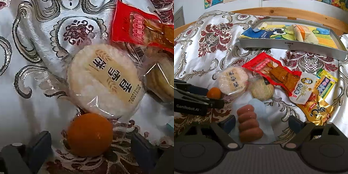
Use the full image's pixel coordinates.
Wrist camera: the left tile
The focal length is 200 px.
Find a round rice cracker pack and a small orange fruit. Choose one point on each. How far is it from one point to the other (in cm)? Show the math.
Round rice cracker pack: at (104, 81), depth ~ 17.1 cm
Small orange fruit: at (90, 134), depth ~ 14.4 cm
Offset across the image ~ 4.2 cm
Depth offset = 17.1 - 14.4 = 2.7 cm
Total distance = sqrt(offset across the image**2 + depth offset**2) = sqrt(4.2**2 + 2.7**2) = 5.0 cm
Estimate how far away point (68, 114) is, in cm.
17.3
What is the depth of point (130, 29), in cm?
21.2
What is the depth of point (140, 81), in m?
0.190
